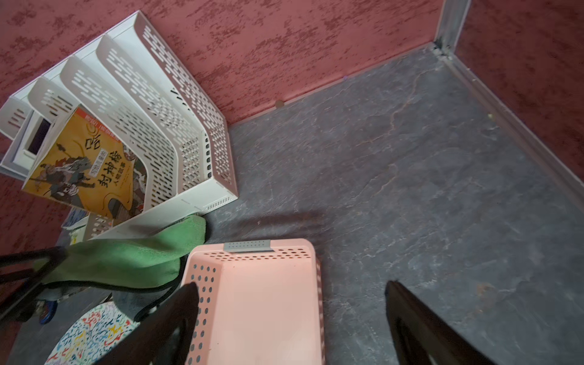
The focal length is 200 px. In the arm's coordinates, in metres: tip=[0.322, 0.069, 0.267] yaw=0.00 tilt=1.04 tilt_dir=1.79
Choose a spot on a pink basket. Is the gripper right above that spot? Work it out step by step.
Pink basket: at (260, 323)
Spot straight below the gripper: (348, 305)
Offset right in the image ≈ -0.140 m
Offset up in the image ≈ -0.024 m
Image right, in the arm's axes = (cos(yaw), sin(yaw)) = (cos(0.00), sin(0.00)) = (1.000, 0.000)
Image up, in the arm's axes = (-sin(yaw), cos(yaw)) = (0.000, 1.000)
Move = offset right × image right + offset up × image up = -0.140 × (1.000, 0.000) + (-0.024) × (0.000, 1.000) = (-0.140, -0.024) m
Target = tip + move = (0.322, 0.069) + (-0.140, -0.024) = (0.182, 0.045) m
Length of the move = √((-0.140)² + (-0.024)²) = 0.142 m
Lined up (within 0.02 m)? 0.142 ≥ 0.02, so no
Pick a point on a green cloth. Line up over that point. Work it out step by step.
Green cloth: at (140, 262)
Spot straight below the gripper: (348, 305)
Offset right in the image ≈ -0.337 m
Offset up in the image ≈ 0.058 m
Image right, in the arm's axes = (cos(yaw), sin(yaw)) = (cos(0.00), sin(0.00)) = (1.000, 0.000)
Image up, in the arm's axes = (-sin(yaw), cos(yaw)) = (0.000, 1.000)
Move = offset right × image right + offset up × image up = -0.337 × (1.000, 0.000) + 0.058 × (0.000, 1.000) = (-0.337, 0.058) m
Target = tip + move = (0.322, 0.069) + (-0.337, 0.058) = (-0.015, 0.127) m
Length of the move = √((-0.337)² + 0.058²) = 0.342 m
Already lined up (within 0.02 m)? 0.342 ≥ 0.02, so no
